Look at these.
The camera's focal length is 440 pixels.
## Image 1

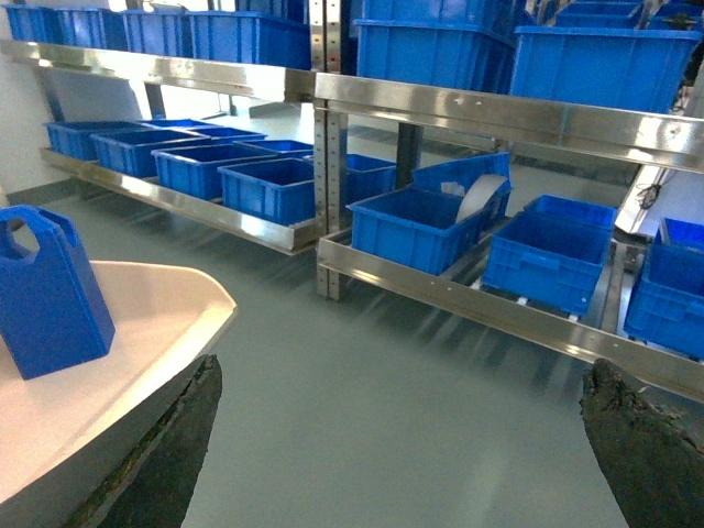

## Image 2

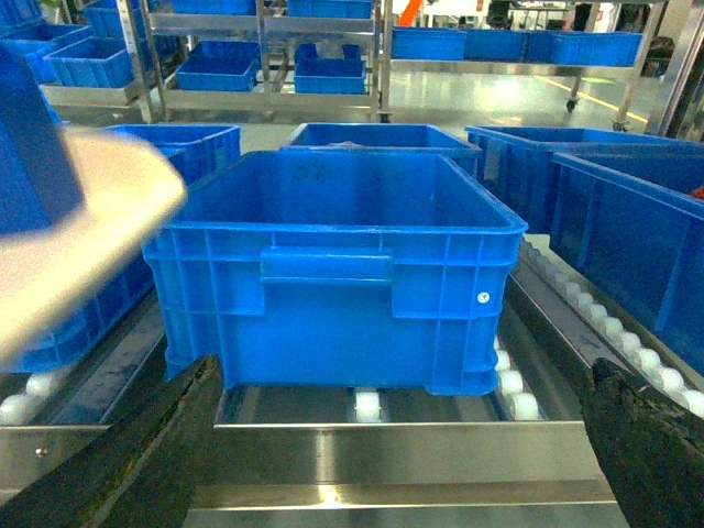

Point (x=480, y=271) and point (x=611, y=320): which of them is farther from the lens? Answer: point (x=611, y=320)
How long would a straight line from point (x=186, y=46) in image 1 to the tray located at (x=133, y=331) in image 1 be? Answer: 67.7 in
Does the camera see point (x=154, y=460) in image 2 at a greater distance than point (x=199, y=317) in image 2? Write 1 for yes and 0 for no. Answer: 0
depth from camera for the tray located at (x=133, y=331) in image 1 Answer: 11.3 in
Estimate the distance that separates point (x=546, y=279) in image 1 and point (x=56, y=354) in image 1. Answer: 50.4 in
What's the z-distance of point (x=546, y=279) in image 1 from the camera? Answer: 51.3 in
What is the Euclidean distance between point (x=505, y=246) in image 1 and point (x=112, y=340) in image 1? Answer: 48.3 in
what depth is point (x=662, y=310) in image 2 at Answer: 20.0 in
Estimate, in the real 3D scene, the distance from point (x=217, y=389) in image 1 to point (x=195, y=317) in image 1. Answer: 8.0 in
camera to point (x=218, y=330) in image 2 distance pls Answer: 15.1 in
